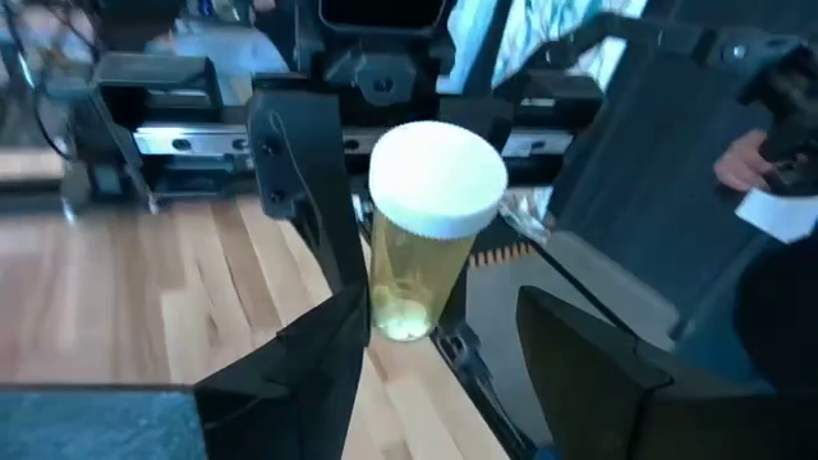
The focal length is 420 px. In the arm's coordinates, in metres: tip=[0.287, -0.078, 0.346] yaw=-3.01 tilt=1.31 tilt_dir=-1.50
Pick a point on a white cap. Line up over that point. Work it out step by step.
White cap: pixel (436, 178)
Where the gripper would land: below the picture
Offset right in the picture ~ -0.014 m
Offset up in the picture ~ -0.007 m (as if seen from straight overhead; perspective puts the point's pixel above the landing spot)
Picture right, in the arm's axes = (cos(yaw), sin(yaw)) = (cos(-3.01), sin(-3.01)) = (-0.991, -0.131)
Picture up, in the arm's axes = (-sin(yaw), cos(yaw)) = (0.131, -0.991)
Move = offset right * picture right + offset up * picture up = -0.014 * (-0.991, -0.131) + (-0.007) * (0.131, -0.991) = (0.013, 0.009) m
Goal = tip + move = (0.287, -0.078) + (0.013, 0.009) = (0.300, -0.069) m
Distance to move = sqrt(0.013**2 + 0.009**2) = 0.016 m
Lined up to begin with (within 0.02 m)? 0.016 < 0.02, so yes
